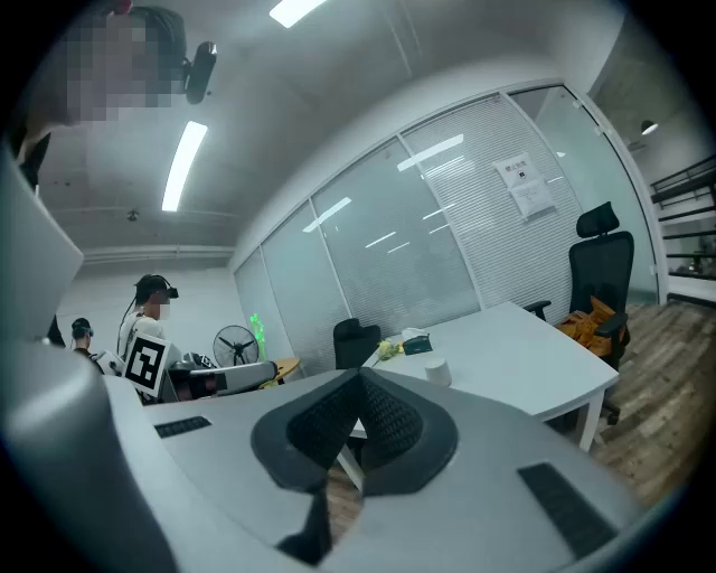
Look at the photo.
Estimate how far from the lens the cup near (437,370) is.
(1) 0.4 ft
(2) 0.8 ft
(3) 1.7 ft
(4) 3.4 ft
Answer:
(3) 1.7 ft
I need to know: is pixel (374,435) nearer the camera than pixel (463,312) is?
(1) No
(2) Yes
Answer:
(2) Yes
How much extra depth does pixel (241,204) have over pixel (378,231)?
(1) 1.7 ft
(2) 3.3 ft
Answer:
(2) 3.3 ft
